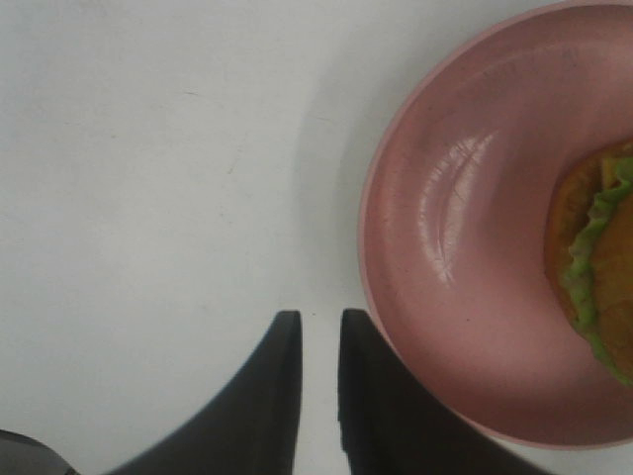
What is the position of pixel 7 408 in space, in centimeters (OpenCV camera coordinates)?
(-16.6, 10.2, 26.7)

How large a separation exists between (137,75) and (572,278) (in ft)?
0.716

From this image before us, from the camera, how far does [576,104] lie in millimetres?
244

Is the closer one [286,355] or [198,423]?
[198,423]

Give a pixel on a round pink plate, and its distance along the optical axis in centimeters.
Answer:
(464, 229), 25.6 centimeters

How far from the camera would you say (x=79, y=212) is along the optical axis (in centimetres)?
25.2

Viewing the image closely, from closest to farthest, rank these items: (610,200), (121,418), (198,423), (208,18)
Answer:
(198,423), (610,200), (208,18), (121,418)

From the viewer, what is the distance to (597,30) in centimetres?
23.0

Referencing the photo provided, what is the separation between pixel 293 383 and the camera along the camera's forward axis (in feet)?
0.327

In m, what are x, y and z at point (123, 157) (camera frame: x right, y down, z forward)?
(-0.097, -0.031, 0.248)

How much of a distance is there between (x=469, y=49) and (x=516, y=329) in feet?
0.474

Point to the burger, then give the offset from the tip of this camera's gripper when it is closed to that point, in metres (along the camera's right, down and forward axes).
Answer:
(603, 256), offset (0.111, -0.017, 0.072)

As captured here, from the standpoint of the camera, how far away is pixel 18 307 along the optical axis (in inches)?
10.18

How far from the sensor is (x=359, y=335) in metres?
0.103

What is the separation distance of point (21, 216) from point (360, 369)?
0.743 ft

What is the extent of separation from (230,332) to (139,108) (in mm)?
123

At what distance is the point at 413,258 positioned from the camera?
0.257 metres

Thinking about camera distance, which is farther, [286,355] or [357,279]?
[357,279]

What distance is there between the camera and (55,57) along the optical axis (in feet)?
0.790
